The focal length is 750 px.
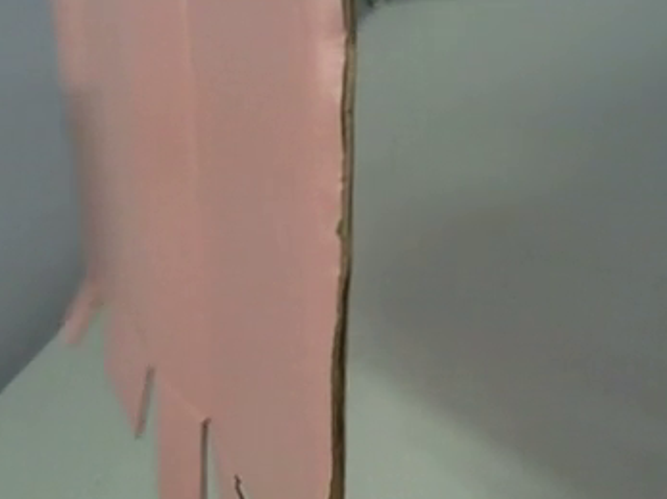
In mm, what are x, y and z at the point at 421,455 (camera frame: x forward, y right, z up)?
(372, 45, -104)

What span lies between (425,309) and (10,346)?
1.555 ft

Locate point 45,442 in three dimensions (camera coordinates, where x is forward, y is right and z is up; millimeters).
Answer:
(590, -235, -157)

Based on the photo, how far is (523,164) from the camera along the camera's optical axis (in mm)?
498

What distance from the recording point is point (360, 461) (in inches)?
15.58

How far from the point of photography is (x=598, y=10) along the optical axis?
0.582m

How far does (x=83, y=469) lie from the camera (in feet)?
1.747

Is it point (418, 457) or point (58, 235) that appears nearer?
point (418, 457)

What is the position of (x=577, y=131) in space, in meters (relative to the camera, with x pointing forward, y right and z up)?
(0.492, 0.155, 0.074)

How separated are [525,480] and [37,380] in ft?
1.647

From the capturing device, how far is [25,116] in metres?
0.698

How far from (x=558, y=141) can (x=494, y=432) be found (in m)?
0.220

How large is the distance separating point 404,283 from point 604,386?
16.3 centimetres

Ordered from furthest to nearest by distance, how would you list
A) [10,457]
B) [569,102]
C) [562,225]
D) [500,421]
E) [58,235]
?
1. [58,235]
2. [10,457]
3. [569,102]
4. [562,225]
5. [500,421]

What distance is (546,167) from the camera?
1.587 feet

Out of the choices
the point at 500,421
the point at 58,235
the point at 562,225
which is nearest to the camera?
the point at 500,421

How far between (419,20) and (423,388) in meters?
0.463

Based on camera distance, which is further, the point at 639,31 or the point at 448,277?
the point at 639,31

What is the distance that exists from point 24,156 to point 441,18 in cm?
41.2

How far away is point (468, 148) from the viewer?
1.804 ft

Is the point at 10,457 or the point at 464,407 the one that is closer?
the point at 464,407

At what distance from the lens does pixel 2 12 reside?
671 mm

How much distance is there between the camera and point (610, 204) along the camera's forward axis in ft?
1.403
